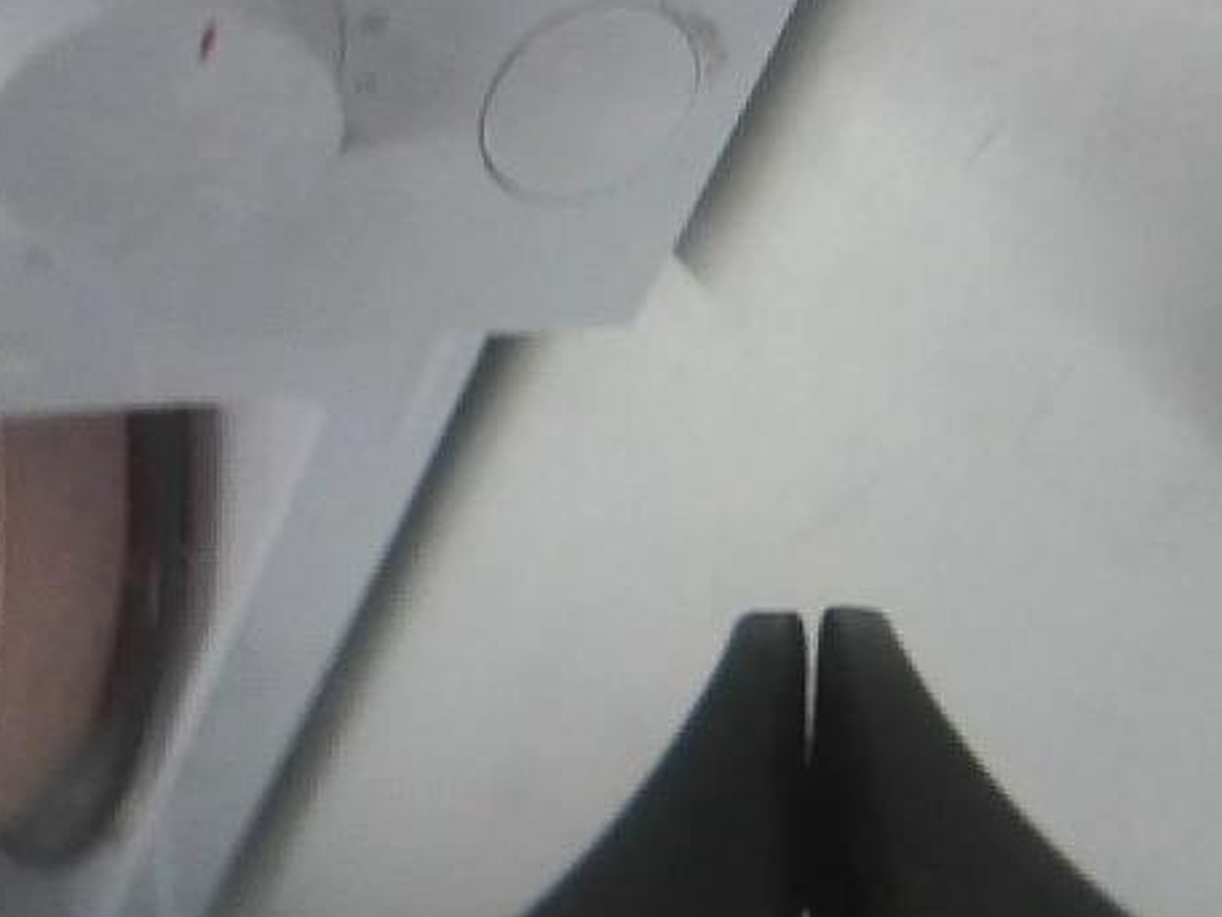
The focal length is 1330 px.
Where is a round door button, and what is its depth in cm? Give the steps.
Location: (589, 102)
Opposite edges: (484, 153), (694, 48)
Apparent span = √((694 − 484)² + (153 − 48)²) = 235 px
Actual span ≈ 3.4 cm
Depth = focal length × actual span / apparent span = 1330 × 3.4 / 235 = 19.2 cm
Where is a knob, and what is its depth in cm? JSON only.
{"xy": [127, 108], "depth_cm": 13.6}
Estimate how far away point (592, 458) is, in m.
0.270
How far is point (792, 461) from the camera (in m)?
0.228
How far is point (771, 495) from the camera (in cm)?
23.3
